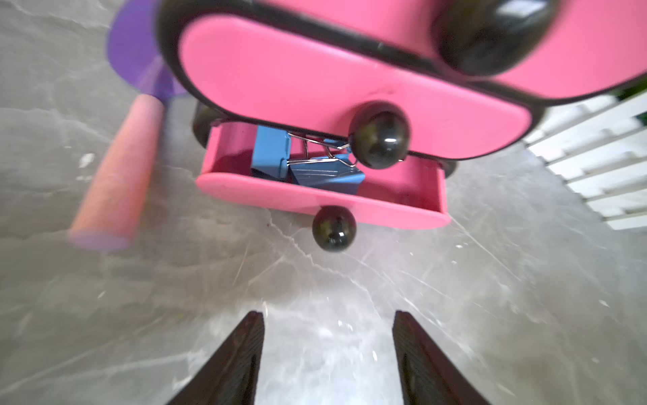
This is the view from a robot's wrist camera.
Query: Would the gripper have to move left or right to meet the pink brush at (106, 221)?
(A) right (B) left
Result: B
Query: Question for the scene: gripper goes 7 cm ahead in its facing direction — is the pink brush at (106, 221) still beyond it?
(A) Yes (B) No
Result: B
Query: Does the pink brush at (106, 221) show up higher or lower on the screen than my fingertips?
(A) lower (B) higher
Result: B
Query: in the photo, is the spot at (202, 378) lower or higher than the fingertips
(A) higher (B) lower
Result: B
